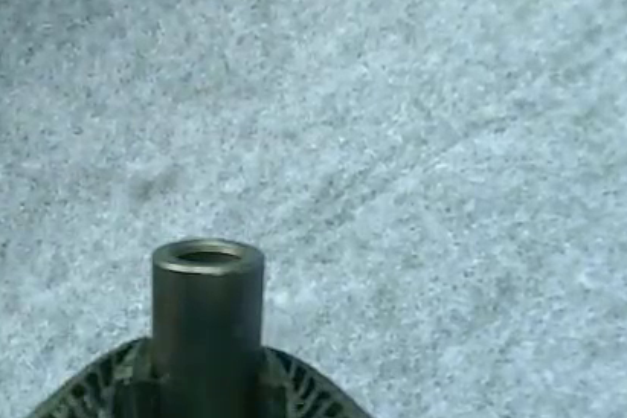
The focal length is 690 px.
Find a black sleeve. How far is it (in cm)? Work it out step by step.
Position in the image: (205, 321)
Edge pixels: (150, 353), (261, 355)
Size in the image = √((261 - 150)² + (355 - 353)²) = 111 px
Physical size ≈ 1.9 cm
Depth = focal length × physical size / size in the image = 690 × 1.9 / 111 = 11.8 cm
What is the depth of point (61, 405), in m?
0.105
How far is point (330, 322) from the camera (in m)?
0.179
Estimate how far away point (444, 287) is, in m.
0.173
